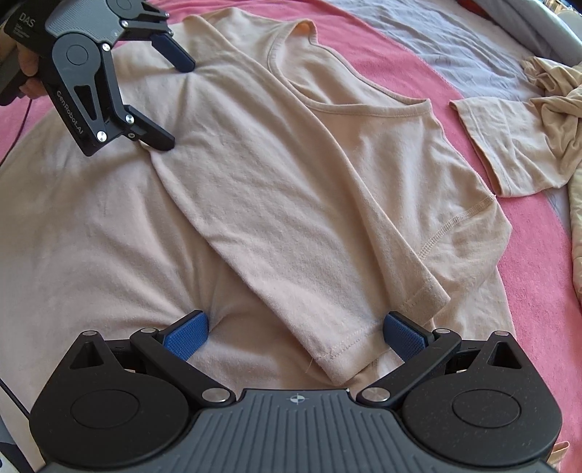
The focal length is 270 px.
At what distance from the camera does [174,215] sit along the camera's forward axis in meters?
0.152

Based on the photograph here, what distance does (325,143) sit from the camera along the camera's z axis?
166 mm

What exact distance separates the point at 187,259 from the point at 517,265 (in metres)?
0.236

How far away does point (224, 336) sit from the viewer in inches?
5.29

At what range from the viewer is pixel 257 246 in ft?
0.486

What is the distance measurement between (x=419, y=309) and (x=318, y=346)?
0.192ft

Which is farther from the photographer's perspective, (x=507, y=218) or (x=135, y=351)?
(x=507, y=218)

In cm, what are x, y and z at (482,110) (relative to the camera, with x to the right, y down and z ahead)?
(18.8, -14.2, 19.8)

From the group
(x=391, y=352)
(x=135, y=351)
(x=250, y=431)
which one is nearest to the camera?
(x=250, y=431)

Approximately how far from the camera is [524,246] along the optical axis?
6.49 inches

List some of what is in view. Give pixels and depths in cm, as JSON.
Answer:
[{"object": "folded-over sleeve", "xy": [327, 276], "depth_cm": 14.5}, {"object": "collar", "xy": [349, 95], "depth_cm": 18.4}]

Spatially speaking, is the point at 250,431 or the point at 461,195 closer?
the point at 250,431

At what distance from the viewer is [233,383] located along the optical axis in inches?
4.96

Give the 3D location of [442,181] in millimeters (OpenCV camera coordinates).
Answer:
(102, -49, 167)

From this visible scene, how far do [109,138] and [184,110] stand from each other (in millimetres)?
73

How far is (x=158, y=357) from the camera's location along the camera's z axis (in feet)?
0.222

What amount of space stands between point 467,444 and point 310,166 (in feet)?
0.523

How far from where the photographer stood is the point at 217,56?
0.624 feet
